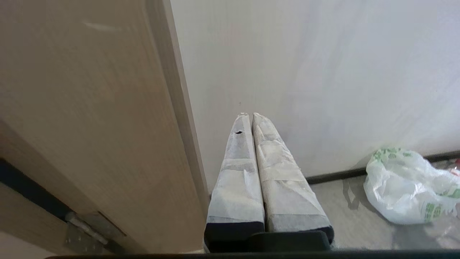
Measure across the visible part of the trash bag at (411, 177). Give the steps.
Actual size ≈ 22.2 cm
Endpoints: (411, 151), (411, 223)
Size in pixels = 223 - 151 = 72 px
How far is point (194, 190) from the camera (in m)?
0.445
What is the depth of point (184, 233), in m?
0.577
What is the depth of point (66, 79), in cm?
21.8
